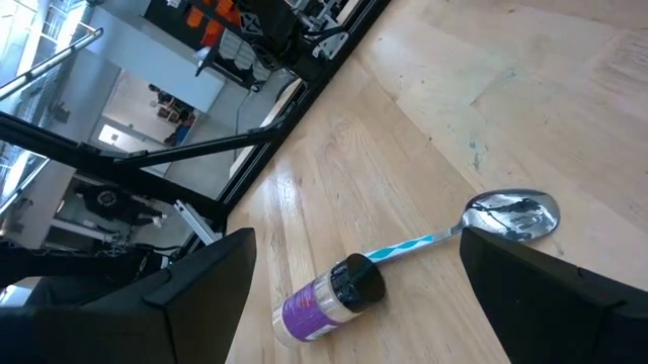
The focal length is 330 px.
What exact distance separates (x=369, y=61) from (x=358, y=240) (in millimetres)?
287

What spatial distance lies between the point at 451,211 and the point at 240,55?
255.1 cm

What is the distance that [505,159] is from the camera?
24.4 cm

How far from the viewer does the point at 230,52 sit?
247.1 cm

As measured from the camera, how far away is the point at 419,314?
0.246m

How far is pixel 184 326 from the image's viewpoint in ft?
0.212

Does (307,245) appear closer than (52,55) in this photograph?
Yes

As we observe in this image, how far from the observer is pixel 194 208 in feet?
2.217

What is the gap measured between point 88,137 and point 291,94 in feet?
16.769

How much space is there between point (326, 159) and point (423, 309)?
267mm

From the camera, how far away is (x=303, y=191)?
0.482 metres

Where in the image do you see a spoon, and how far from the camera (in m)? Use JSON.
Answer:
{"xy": [506, 216], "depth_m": 0.217}

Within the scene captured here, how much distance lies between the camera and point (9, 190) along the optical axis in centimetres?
408.9

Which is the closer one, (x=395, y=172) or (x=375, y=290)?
(x=375, y=290)

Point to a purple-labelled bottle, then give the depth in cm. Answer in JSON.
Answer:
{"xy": [324, 297], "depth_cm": 27.5}

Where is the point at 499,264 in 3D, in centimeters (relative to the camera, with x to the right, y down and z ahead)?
(4.6, 2.1, 8.6)

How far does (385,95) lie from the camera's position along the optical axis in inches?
16.28

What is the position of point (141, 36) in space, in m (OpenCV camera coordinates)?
(-2.439, -1.957, 4.290)

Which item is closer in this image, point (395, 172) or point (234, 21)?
point (395, 172)
